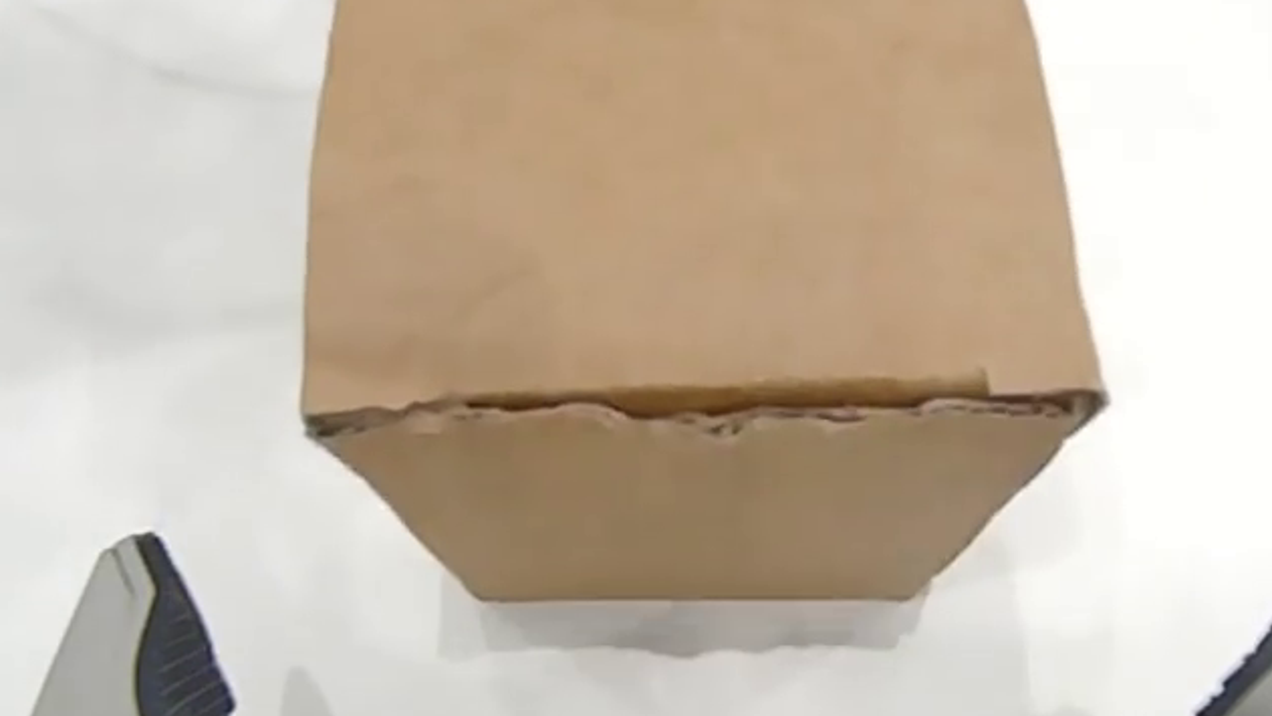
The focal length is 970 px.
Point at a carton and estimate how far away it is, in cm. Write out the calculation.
Location: (686, 160)
Opposite edges: (308, 224), (1070, 220)
Size in the image = √((1070 - 308)² + (224 - 220)²) = 762 px
True size ≈ 8.0 cm
Depth = focal length × true size / size in the image = 970 × 8.0 / 762 = 10.2 cm
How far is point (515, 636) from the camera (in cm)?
17.4
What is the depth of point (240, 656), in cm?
17.5
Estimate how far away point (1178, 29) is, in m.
0.21
